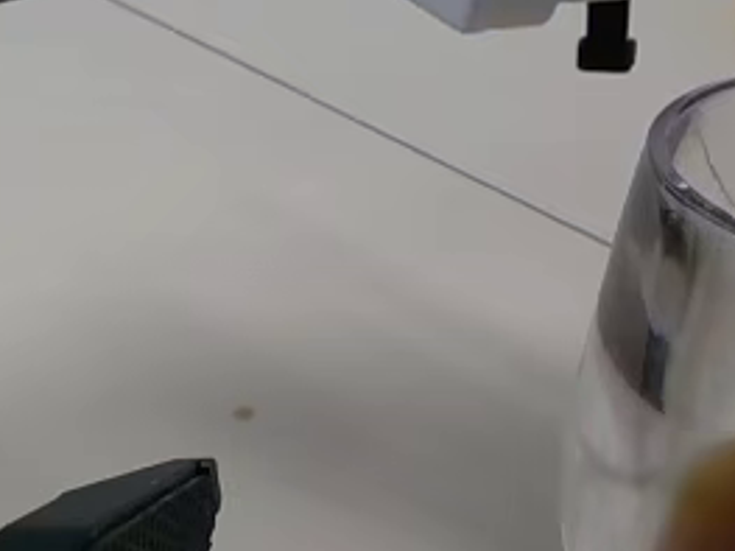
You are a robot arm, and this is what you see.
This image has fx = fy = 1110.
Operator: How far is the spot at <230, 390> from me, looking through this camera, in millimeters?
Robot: 377 millimeters.
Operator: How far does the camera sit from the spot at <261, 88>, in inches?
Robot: 23.9 inches.
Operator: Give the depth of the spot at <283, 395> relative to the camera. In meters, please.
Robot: 0.373 meters.
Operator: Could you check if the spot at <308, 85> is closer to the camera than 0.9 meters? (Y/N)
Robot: Y.
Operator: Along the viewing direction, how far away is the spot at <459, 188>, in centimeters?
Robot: 50.2 centimeters.
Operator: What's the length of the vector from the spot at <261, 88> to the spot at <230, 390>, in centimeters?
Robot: 26.8 centimeters.
